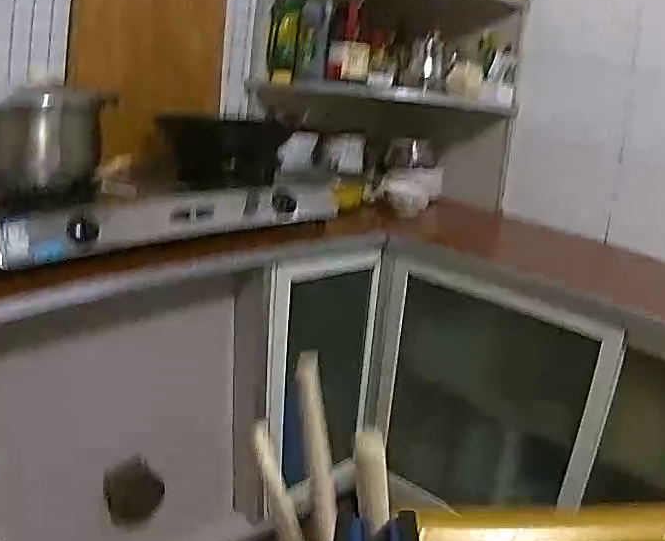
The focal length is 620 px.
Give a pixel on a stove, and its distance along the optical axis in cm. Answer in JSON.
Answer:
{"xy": [144, 220], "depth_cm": 98.3}

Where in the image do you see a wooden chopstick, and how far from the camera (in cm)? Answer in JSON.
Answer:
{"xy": [374, 503], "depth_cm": 12.2}

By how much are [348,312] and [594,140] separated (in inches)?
32.71

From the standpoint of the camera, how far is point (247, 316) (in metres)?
1.17

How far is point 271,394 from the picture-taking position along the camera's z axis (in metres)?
1.20

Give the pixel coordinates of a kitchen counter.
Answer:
(573, 266)

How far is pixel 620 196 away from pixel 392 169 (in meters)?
0.65

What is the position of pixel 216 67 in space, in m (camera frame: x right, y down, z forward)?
(-0.305, -0.542, 1.551)

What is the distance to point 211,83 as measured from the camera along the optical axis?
155.8 cm

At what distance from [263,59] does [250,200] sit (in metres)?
0.71

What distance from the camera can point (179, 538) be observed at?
118.7 centimetres

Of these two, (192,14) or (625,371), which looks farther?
(192,14)

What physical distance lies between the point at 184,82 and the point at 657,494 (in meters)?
1.42

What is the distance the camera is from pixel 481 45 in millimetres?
1625

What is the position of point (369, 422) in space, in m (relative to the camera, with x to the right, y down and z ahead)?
(0.087, 0.360, 1.435)

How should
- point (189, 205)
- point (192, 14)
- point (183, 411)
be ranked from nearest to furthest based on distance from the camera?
point (189, 205) < point (183, 411) < point (192, 14)

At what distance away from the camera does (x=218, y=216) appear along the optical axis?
1.09 m

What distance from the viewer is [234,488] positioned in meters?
1.28

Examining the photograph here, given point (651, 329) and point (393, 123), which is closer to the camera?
point (651, 329)

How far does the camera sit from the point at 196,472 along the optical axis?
1.19 m
